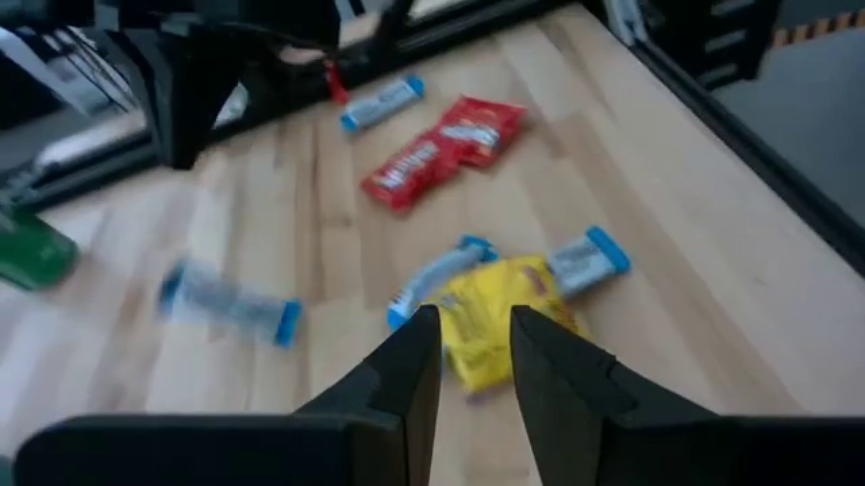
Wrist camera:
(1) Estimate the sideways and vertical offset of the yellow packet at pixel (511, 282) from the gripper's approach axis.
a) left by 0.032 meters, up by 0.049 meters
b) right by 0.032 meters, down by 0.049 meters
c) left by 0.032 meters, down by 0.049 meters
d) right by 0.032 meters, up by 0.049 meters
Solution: b
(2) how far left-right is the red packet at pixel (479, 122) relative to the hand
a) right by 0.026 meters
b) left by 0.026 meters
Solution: a
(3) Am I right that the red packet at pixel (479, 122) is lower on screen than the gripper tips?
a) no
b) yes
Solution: a
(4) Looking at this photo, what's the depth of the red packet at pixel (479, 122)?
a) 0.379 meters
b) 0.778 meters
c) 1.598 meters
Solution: a
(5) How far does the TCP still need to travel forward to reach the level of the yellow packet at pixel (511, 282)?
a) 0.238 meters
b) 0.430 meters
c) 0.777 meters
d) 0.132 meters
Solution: d
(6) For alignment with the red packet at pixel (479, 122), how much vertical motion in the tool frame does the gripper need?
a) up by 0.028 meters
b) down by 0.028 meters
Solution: a
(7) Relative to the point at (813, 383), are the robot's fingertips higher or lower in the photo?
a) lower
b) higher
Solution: b
